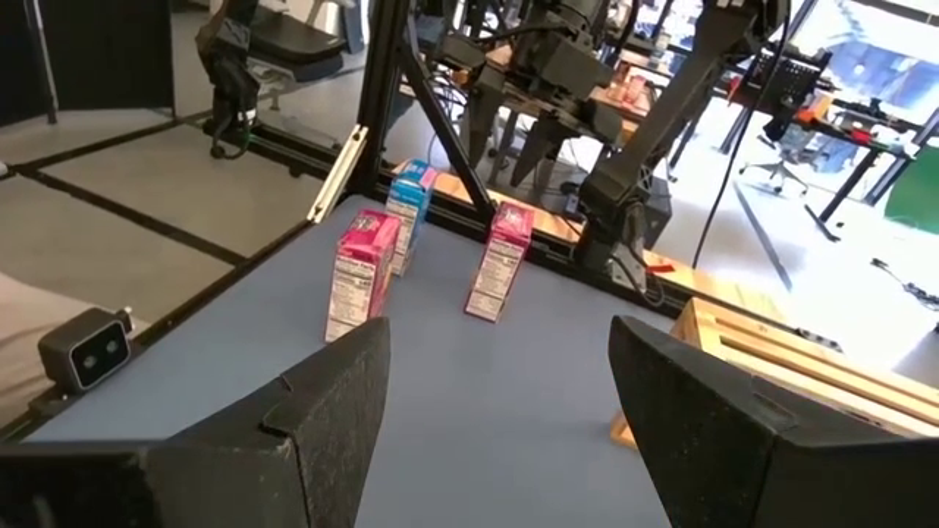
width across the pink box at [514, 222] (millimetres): 39
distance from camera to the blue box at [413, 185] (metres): 0.52
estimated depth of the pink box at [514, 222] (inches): 21
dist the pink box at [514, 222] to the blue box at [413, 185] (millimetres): 117
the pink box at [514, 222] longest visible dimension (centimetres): 13
